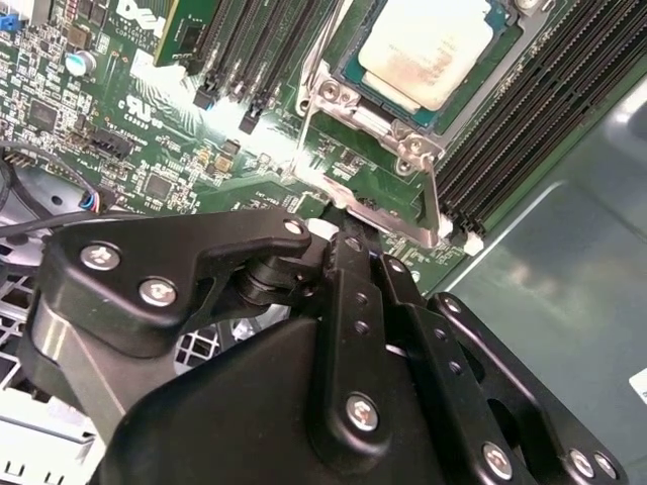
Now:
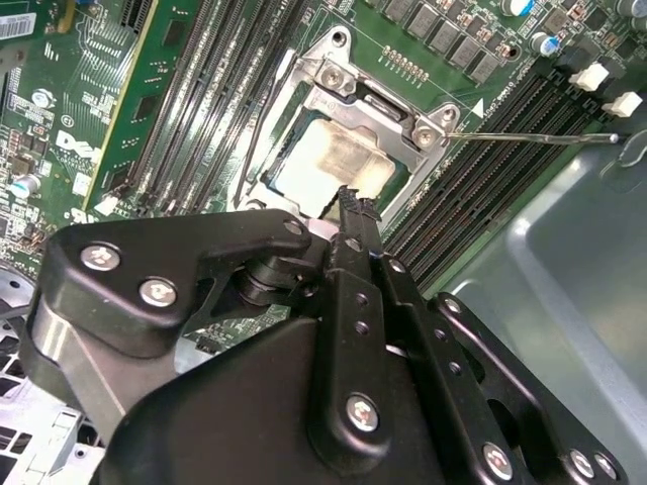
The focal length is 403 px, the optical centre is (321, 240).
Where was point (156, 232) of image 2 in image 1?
on the gripper
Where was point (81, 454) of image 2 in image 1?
hidden
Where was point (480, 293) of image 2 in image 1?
[577, 192]
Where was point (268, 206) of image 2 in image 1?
[346, 87]
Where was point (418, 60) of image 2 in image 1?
out of view
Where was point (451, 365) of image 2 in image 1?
on the gripper
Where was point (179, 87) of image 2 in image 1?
out of view
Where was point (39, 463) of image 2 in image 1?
hidden
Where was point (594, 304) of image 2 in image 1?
out of view
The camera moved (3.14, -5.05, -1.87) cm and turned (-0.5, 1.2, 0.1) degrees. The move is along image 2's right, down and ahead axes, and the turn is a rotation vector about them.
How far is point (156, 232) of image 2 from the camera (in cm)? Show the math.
Same point in image 1: it moves with the camera, so can't triangulate
Depth by eye ≈ 8.2 cm
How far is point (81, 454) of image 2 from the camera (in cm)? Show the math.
Same point in image 1: hidden, so can't triangulate
Depth by eye ≈ 18.2 cm
